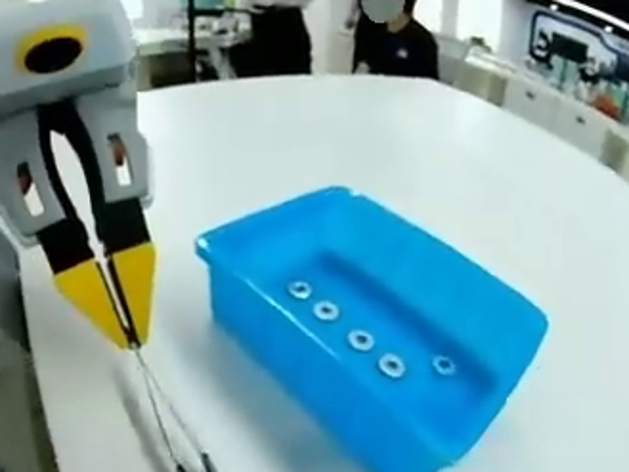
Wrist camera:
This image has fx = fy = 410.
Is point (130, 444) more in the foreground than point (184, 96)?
yes

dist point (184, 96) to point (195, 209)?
0.446 metres

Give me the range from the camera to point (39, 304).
0.222 metres

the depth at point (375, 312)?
0.257 metres

